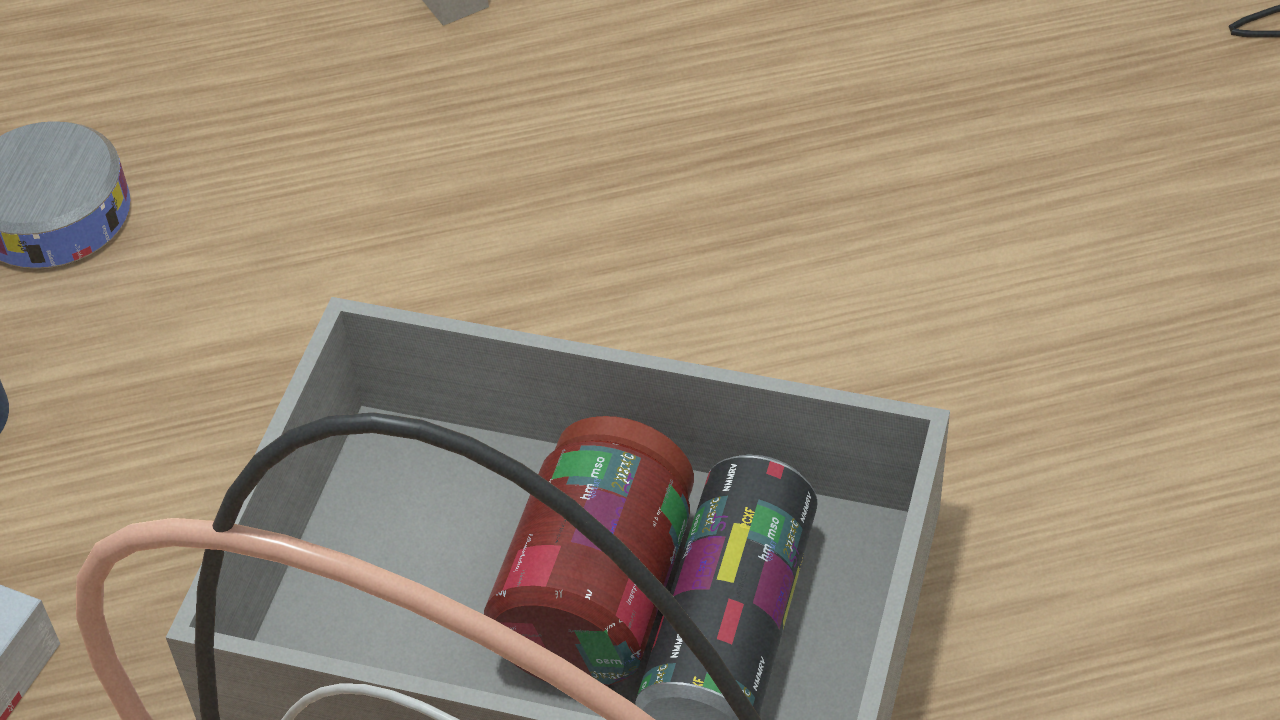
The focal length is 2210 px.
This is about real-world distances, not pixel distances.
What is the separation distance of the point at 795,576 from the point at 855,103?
0.35m

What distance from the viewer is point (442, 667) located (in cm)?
100.9

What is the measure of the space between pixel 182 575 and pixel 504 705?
0.717ft

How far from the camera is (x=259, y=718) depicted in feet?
3.19

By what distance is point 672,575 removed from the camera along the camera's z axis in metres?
1.04

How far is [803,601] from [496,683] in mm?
147

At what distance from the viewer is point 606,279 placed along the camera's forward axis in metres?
1.17

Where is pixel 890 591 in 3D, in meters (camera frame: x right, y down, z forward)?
(0.106, 0.098, 0.940)

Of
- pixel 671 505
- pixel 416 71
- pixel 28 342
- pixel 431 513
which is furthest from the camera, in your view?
pixel 416 71

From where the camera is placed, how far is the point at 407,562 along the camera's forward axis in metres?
1.05

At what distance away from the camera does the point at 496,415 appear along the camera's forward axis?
1.09 metres

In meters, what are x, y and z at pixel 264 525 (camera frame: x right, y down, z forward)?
(-0.171, 0.076, 1.009)

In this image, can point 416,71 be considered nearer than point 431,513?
No

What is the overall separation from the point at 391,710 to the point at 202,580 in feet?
0.81

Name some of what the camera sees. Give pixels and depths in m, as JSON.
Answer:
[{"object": "jar", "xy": [571, 572], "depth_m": 0.950}]

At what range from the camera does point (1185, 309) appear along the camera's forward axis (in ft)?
3.72

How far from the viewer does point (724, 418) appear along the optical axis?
1.04m

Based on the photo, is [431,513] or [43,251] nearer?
[431,513]
